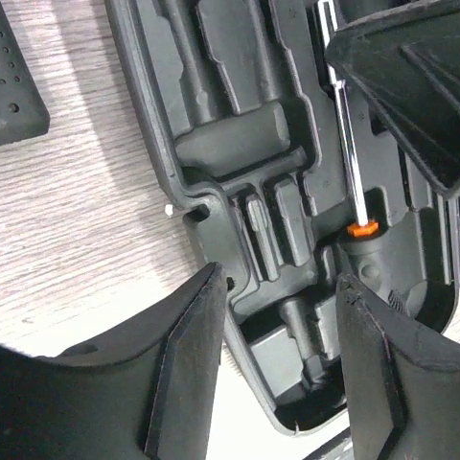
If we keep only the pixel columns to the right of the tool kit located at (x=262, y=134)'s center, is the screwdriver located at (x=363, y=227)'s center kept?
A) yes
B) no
A) yes

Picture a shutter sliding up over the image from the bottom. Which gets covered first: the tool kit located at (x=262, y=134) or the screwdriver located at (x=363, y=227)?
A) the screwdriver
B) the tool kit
A) the screwdriver

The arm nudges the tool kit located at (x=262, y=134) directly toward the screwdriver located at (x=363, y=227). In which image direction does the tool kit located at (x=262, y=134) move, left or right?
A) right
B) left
A) right

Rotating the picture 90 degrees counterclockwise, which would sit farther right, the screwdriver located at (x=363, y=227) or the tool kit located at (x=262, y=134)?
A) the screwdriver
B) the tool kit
A) the screwdriver

